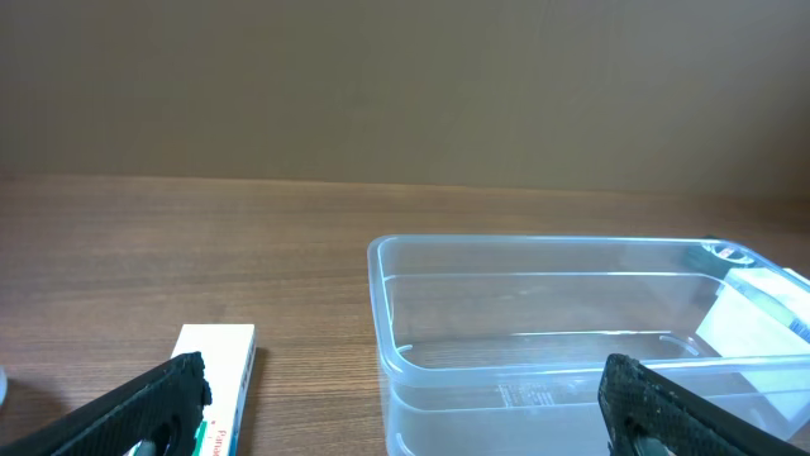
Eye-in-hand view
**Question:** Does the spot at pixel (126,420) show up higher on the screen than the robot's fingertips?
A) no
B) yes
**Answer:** A

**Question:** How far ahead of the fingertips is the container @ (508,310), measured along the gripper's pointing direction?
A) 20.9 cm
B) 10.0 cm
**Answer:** A

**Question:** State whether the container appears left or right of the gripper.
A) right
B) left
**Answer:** A

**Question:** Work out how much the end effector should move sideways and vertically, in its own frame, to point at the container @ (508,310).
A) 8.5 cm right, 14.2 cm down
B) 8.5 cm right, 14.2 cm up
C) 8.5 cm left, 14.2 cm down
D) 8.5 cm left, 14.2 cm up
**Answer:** A

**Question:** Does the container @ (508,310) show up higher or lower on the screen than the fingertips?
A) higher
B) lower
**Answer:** A

